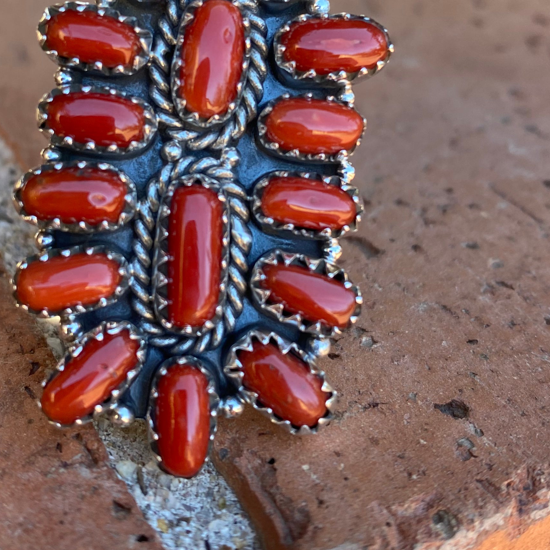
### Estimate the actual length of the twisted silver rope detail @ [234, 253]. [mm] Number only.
16

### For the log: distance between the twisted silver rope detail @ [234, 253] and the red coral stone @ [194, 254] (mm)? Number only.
5

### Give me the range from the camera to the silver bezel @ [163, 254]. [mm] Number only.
125

